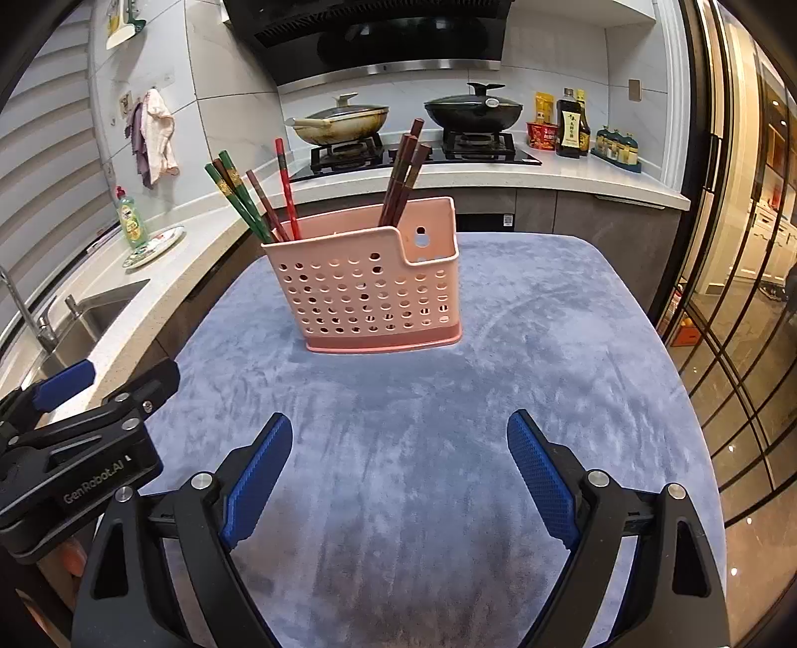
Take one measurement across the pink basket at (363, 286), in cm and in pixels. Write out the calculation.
Actual size ~ 16.0 cm
Edges: (356, 207), (374, 352)
Apparent size = sqrt((374 - 356)**2 + (352 - 207)**2) = 146 px
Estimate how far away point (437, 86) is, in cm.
93.9
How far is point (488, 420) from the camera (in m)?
0.264
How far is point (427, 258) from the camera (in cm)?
33.0
